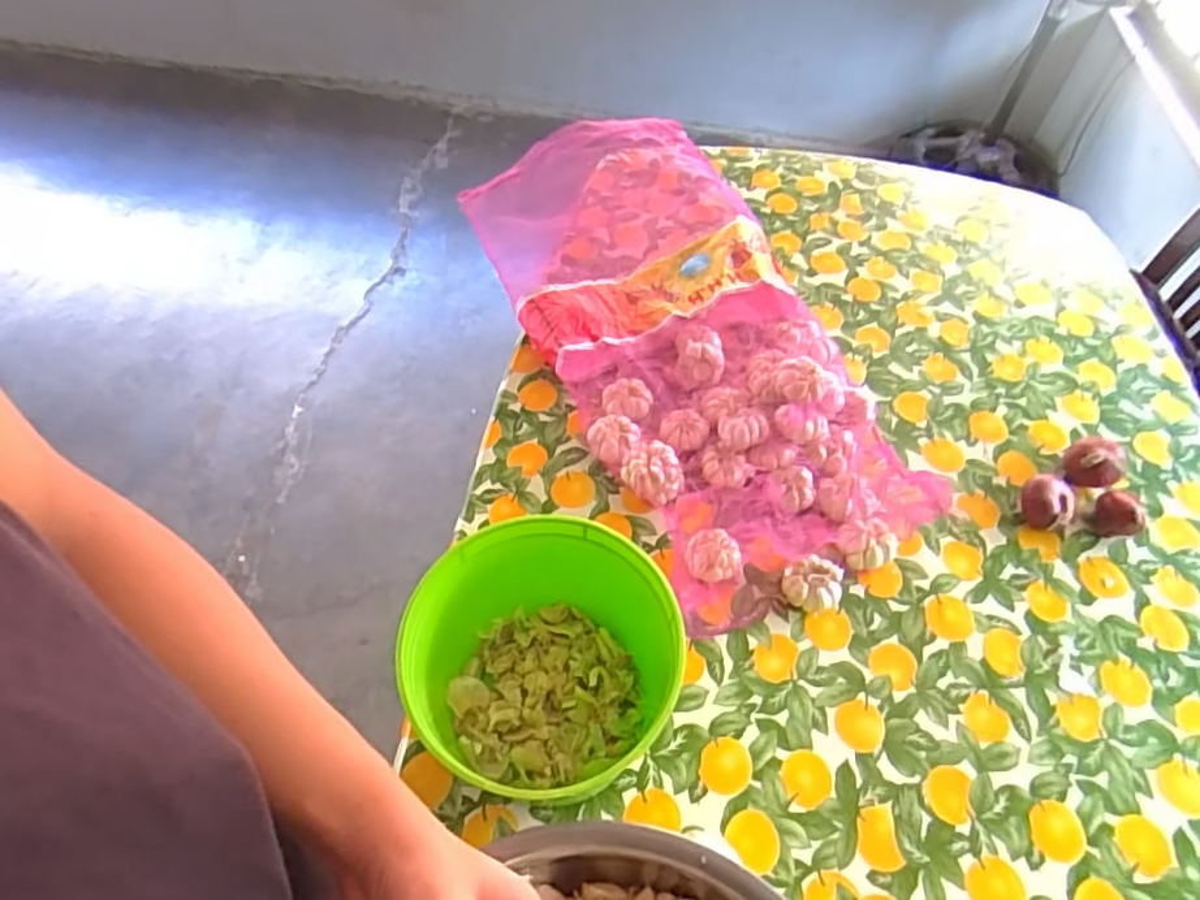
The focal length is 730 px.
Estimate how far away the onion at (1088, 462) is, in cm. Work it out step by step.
Edges: (1060, 462), (1125, 462)
Real span ≈ 7.5 cm
Span in the image = 1125 - 1060 = 65 px
Distance from the camera = focal length · real span / span in the image = 730 · 7.5 / 65 = 84.2 cm
